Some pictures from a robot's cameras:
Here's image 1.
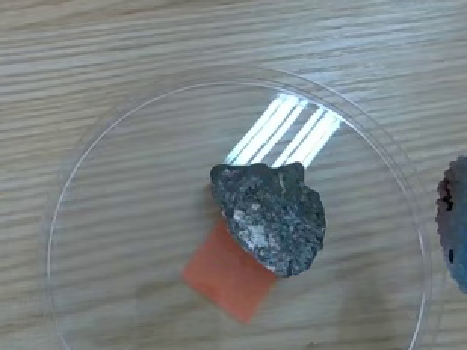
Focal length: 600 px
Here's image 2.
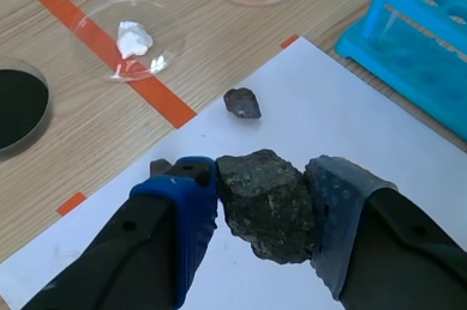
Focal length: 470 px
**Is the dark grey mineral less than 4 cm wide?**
yes

